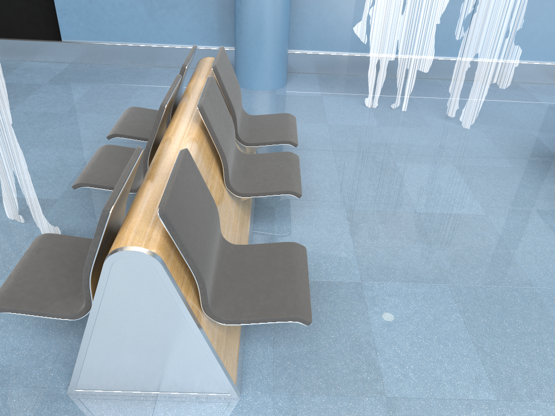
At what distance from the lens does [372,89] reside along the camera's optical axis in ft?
15.9

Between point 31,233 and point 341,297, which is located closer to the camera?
point 341,297

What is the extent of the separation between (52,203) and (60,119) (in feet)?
4.73

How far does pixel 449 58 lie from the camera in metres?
5.73

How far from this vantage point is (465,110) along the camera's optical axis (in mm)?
4555

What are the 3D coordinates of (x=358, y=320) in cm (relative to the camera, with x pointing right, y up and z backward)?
(41, -58, -246)

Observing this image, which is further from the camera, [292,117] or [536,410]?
[292,117]

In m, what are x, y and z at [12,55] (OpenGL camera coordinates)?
(-3.15, 1.81, -5.70)

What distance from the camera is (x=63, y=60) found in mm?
5733

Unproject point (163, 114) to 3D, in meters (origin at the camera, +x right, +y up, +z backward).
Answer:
(-0.58, 0.48, -2.46)

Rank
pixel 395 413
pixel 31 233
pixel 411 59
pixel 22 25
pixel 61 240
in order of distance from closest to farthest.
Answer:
pixel 395 413 → pixel 61 240 → pixel 31 233 → pixel 411 59 → pixel 22 25

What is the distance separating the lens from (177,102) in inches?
132

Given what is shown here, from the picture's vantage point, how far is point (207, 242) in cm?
194

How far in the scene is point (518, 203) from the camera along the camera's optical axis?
3.50 meters

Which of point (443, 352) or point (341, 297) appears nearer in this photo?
point (443, 352)

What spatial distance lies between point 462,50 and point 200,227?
3.49 meters

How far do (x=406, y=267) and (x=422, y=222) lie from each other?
0.53 meters

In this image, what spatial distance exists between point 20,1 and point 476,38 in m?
5.13

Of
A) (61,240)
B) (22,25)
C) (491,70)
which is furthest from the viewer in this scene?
(22,25)

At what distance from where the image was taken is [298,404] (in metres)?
2.04

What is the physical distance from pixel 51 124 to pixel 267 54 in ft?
7.28

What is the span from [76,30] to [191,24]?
4.39ft

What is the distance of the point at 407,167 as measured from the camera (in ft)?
12.8
